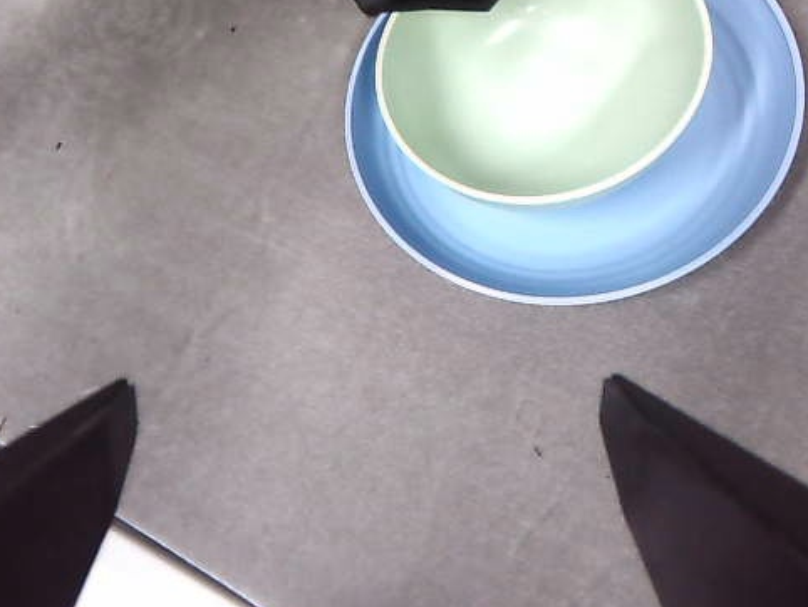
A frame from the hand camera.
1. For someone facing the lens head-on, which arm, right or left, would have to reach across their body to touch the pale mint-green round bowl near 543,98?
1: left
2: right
2
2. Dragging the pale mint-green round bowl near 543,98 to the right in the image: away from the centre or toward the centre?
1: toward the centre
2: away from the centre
2
